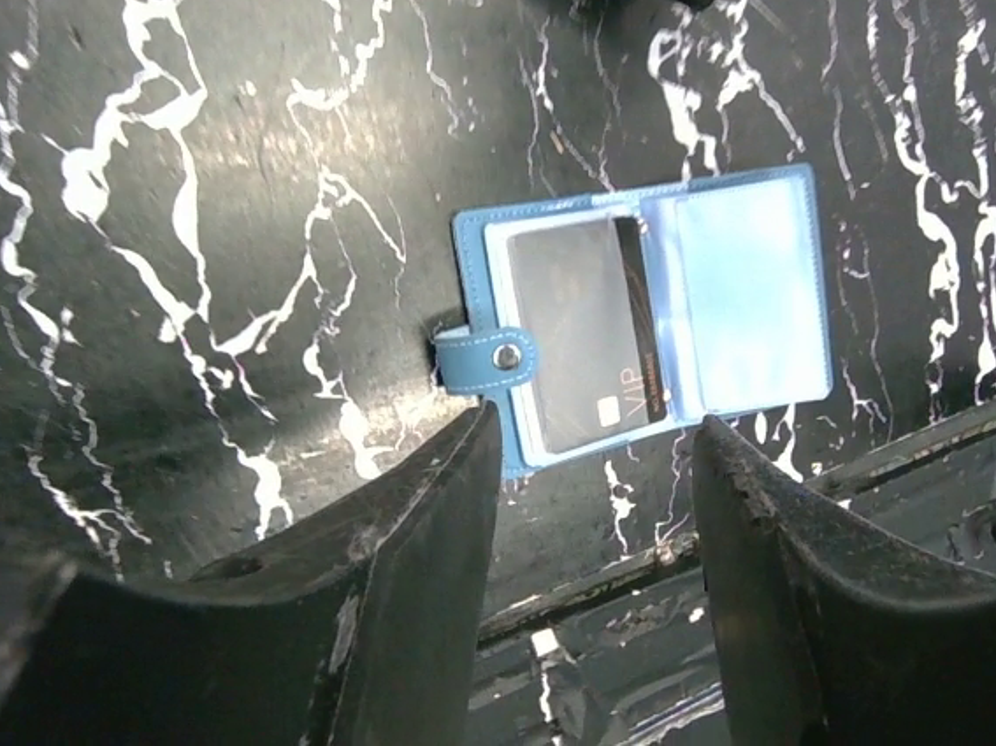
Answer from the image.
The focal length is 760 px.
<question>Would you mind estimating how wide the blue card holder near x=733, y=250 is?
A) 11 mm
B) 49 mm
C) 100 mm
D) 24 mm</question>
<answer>C)</answer>
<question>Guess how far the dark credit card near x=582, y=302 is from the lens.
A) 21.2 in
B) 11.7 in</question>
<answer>B)</answer>
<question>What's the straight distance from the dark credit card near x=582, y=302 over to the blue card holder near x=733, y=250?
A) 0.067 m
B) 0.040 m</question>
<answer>A)</answer>
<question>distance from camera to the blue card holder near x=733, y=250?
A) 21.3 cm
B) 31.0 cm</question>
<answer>B)</answer>
